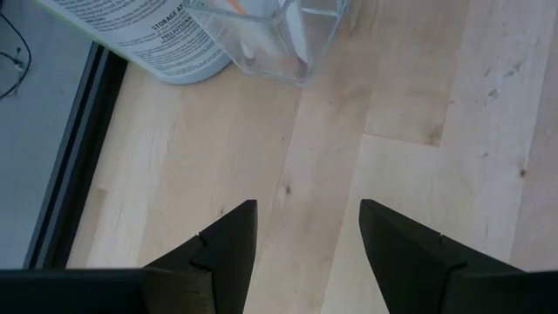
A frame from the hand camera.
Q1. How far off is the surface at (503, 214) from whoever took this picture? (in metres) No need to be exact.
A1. The depth is 0.16 m.

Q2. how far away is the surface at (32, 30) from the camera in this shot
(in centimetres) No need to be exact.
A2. It's about 151 cm away.

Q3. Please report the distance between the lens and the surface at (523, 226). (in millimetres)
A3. It's about 156 mm away.

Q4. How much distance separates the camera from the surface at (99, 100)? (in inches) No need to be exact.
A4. Its depth is about 9 in.

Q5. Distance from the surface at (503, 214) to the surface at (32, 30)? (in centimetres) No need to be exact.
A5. About 213 cm.

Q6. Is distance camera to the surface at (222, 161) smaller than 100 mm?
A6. no

